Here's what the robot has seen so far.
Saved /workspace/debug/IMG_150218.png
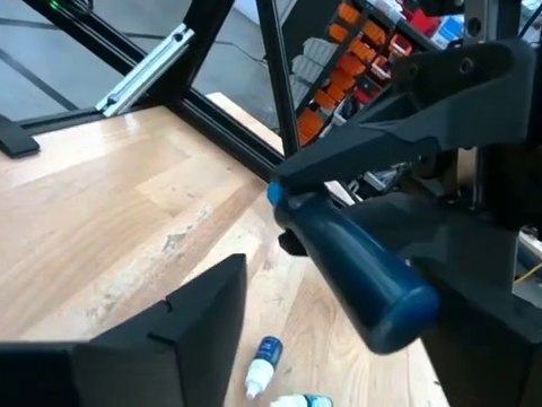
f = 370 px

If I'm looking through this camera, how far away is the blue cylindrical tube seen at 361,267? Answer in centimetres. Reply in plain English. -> Estimated at 8.5 cm.
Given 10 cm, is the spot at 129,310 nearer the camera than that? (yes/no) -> No
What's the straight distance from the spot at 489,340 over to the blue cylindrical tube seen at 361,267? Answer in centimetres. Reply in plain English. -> Straight line: 2.9 cm.
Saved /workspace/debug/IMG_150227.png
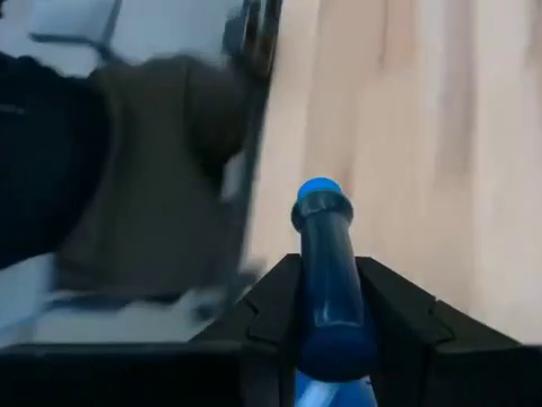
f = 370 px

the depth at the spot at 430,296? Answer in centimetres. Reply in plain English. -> Maybe 7.4 cm.
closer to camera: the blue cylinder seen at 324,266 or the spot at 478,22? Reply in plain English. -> The blue cylinder seen at 324,266 sits closer.
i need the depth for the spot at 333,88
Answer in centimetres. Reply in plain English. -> The spot at 333,88 sits about 33.0 cm away.
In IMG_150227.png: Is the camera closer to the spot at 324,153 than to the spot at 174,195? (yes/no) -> Yes
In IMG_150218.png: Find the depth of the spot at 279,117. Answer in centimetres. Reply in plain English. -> Looks like 47.0 cm.
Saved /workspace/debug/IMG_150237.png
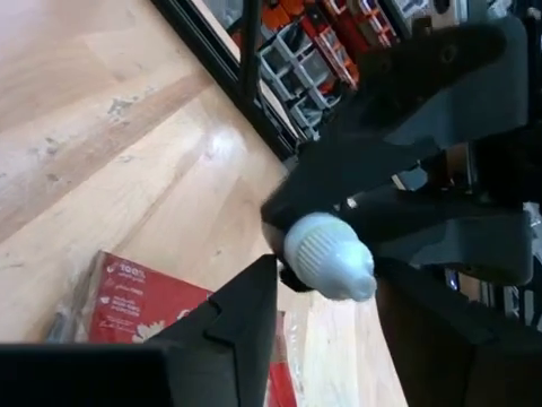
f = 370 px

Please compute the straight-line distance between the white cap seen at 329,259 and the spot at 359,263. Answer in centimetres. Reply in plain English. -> Looks like 0.7 cm.
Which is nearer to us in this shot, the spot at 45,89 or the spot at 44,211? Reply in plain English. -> Looks like the spot at 44,211.
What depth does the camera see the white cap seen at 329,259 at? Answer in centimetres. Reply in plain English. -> Roughly 8.2 cm from the viewpoint.
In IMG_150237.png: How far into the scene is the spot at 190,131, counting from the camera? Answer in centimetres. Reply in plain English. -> About 37.5 cm from the camera.
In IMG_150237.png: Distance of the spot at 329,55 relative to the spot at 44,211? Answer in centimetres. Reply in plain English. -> Just about 197.1 cm.
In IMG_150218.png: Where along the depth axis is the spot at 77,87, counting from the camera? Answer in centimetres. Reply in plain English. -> Roughly 188.7 cm from the viewpoint.
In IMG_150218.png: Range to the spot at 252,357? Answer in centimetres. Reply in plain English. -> The spot at 252,357 sits about 27.7 cm away.
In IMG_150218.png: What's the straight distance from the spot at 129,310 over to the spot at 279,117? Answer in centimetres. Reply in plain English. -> The distance is about 30.4 cm.
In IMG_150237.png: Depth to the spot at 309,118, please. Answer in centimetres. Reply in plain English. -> Roughly 209.6 cm.
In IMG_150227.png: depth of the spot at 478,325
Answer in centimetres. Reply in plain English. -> 6.2 cm, roughly.
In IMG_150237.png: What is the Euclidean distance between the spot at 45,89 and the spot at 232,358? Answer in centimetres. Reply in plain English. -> About 26.3 cm, straight-line.
